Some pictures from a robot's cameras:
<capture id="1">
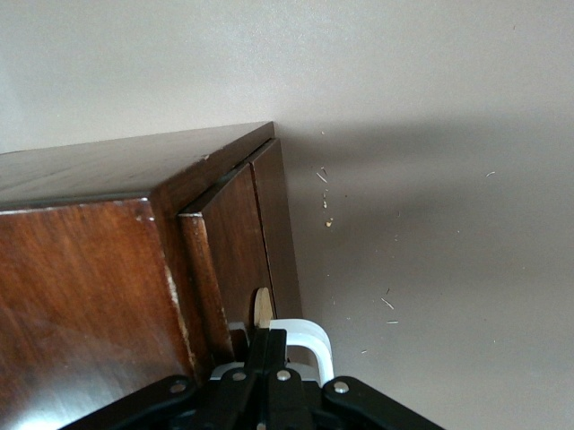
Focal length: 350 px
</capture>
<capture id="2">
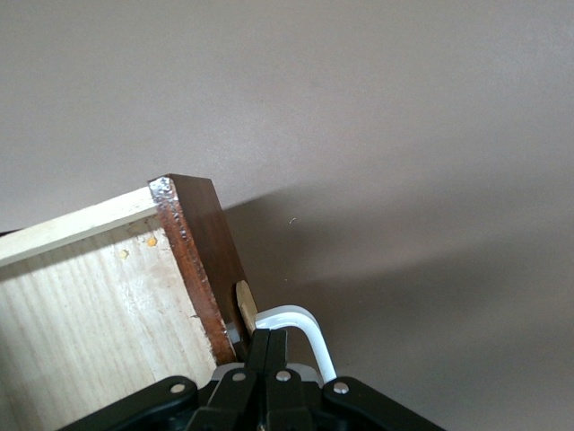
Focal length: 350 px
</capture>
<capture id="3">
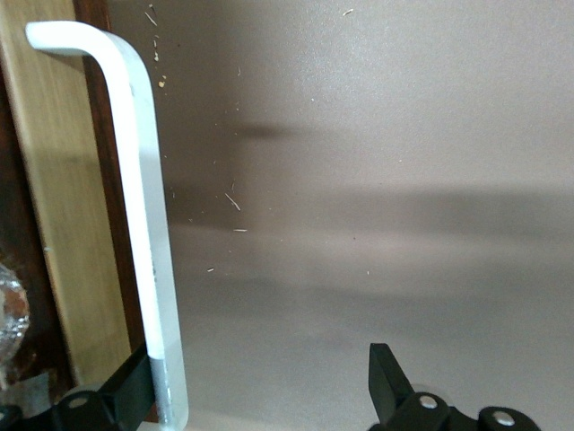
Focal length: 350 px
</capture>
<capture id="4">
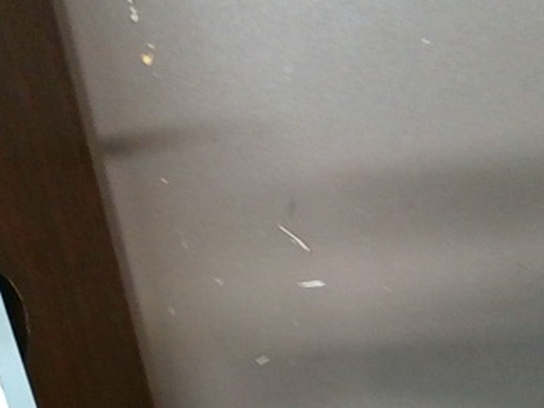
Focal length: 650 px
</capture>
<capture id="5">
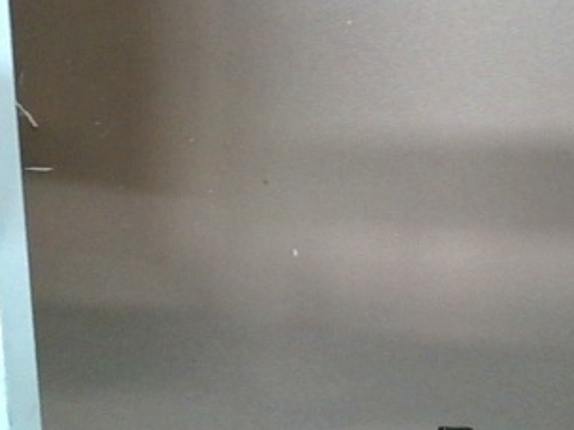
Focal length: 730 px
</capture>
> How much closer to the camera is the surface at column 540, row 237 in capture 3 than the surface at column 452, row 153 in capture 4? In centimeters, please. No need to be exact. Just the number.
6
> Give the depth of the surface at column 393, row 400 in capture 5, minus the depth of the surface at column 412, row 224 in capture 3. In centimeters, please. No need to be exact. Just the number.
4
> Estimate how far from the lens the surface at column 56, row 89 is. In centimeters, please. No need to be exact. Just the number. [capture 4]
28
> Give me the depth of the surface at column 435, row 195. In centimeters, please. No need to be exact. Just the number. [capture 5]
25
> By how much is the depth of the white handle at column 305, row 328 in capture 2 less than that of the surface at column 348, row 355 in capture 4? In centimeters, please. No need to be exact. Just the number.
13
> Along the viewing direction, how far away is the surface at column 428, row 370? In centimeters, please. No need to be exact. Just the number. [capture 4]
30
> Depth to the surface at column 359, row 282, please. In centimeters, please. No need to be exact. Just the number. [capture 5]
27
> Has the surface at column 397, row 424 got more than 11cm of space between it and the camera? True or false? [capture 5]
true
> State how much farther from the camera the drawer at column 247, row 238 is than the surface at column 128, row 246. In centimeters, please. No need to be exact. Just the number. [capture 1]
6
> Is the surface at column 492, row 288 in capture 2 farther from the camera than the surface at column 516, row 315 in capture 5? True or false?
true
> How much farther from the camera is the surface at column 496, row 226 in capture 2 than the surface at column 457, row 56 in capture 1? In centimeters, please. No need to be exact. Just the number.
5
